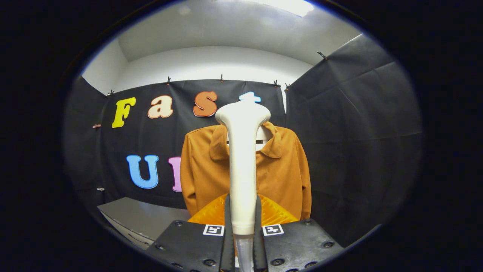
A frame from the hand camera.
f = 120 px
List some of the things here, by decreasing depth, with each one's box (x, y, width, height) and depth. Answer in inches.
orange letter S: [193, 91, 24, 26], 37.7 in
pink letter: [168, 156, 14, 36], 31.8 in
orange-brown collared shirt: [180, 122, 131, 98], 15.2 in

